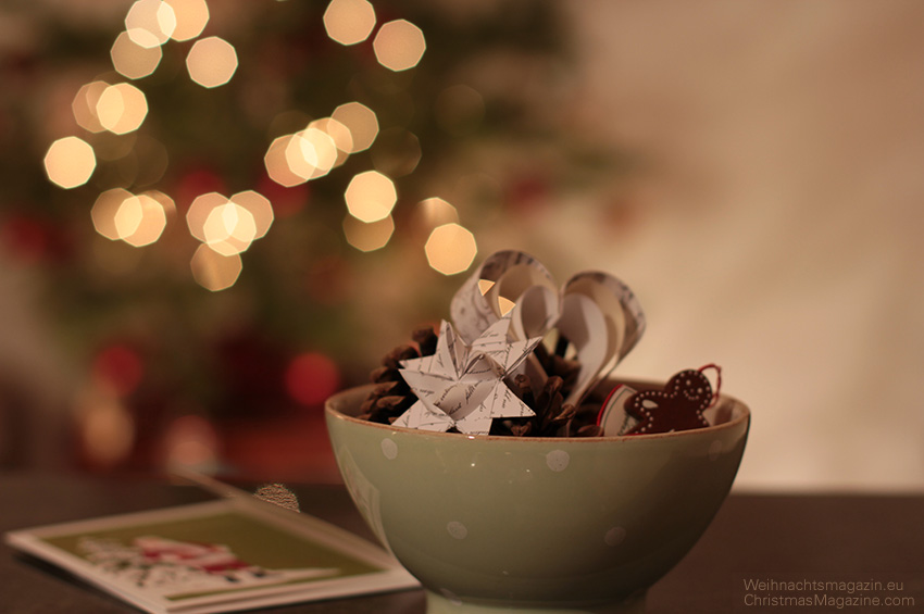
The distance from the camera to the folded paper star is 48.6 cm.
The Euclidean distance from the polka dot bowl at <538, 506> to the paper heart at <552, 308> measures 10.8 cm.
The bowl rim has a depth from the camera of 47.3 cm.
